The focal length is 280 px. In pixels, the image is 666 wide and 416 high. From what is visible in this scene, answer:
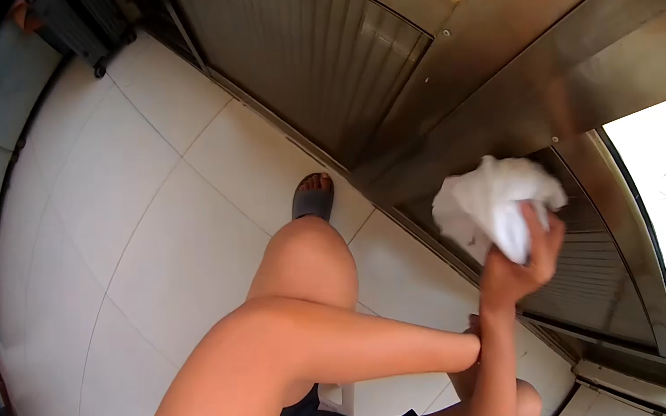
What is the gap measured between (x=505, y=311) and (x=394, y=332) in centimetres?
14.9

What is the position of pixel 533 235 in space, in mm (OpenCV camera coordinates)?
(202, 28, 223)

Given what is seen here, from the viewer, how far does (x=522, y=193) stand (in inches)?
8.38

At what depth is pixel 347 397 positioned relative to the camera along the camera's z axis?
601 millimetres

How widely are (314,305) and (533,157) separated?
0.255 metres

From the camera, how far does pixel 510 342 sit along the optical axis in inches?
10.17

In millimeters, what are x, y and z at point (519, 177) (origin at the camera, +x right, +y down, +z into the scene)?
(175, -30, 215)

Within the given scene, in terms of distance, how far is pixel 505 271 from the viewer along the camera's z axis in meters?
0.253

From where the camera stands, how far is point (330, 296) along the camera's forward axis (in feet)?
0.802

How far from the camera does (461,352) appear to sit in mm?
265

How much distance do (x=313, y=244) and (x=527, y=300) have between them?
79.7 cm

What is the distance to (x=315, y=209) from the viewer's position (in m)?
0.760

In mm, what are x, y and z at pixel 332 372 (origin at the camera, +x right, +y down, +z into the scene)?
(-4, 133, 195)

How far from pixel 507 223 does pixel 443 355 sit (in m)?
0.158

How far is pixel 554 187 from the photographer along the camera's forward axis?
21.3 cm

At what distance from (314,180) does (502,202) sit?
1.948 feet

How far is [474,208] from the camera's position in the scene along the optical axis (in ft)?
0.779
